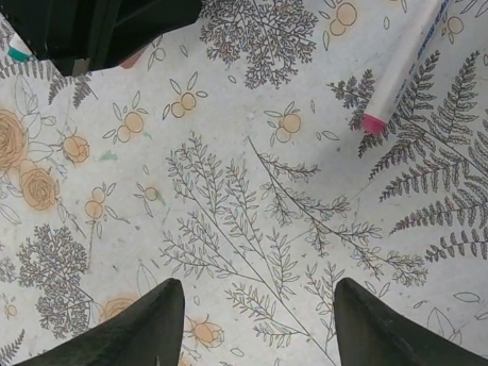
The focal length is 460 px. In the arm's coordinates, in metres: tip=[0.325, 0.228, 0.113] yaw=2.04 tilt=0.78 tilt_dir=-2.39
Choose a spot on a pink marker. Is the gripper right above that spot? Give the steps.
Pink marker: pixel (430, 11)
Where the gripper would land: (314, 238)
Gap right in the image ≈ 0.056 m
Gap up in the image ≈ 0.110 m
Image right, in the arm's axes = (cos(yaw), sin(yaw)) = (cos(2.04), sin(2.04)) = (-0.452, 0.892)
Image up, in the arm's axes = (-sin(yaw), cos(yaw)) = (-0.892, -0.452)
Move = gap right × image right + gap up × image up = 0.056 × (-0.452, 0.892) + 0.110 × (-0.892, -0.452) = (-0.123, 0.000) m
Target = tip + move = (0.325, 0.228) + (-0.123, 0.000) = (0.202, 0.228) m
Distance to move = √((-0.123)² + 0.000²) = 0.123 m
Lined up (within 0.02 m)? 0.123 ≥ 0.02, so no
